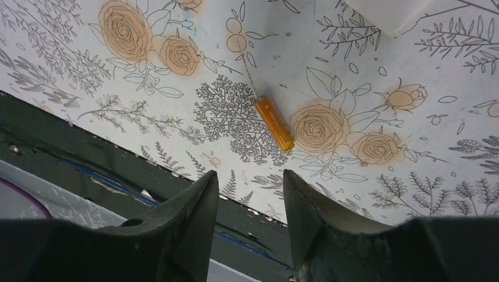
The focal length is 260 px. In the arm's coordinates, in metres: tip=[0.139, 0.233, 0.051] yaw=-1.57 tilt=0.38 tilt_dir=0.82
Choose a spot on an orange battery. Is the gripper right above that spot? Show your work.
Orange battery: pixel (264, 107)
Going straight down, the gripper lands at: (269, 131)
Gap right in the picture: about -0.002 m
Gap up in the picture: about 0.024 m
Picture right, in the arm's axes = (cos(yaw), sin(yaw)) = (cos(-1.57), sin(-1.57)) = (0.001, -1.000)
Picture up, in the arm's axes = (-sin(yaw), cos(yaw)) = (1.000, 0.001)
Move = gap right * picture right + gap up * picture up = -0.002 * (0.001, -1.000) + 0.024 * (1.000, 0.001) = (0.024, 0.002) m
Target = tip + move = (0.139, 0.233) + (0.024, 0.002) = (0.163, 0.235) m
Length of the move = sqrt(0.024^2 + 0.002^2) = 0.024 m
Lined up (within 0.02 m)? 0.024 >= 0.02, so no
